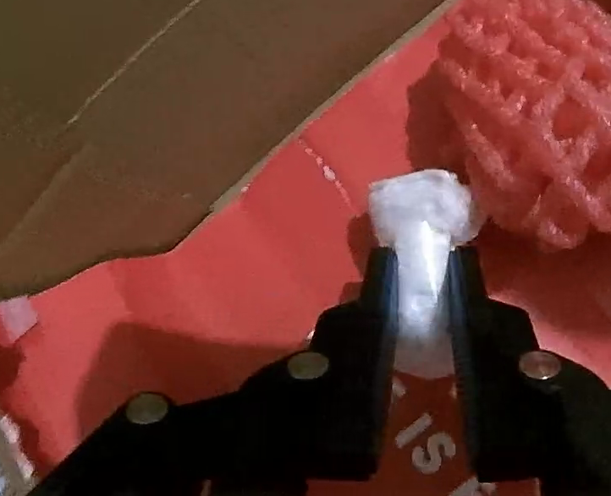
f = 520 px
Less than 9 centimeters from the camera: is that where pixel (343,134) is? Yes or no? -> No.
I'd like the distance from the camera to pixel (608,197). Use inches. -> 3.7 inches.
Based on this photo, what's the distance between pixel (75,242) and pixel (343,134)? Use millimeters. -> 94 millimeters.
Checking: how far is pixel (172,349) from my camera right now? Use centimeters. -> 15.0 centimeters.
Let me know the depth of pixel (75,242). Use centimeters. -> 15.8 centimeters.
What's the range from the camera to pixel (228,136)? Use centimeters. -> 16.4 centimeters.
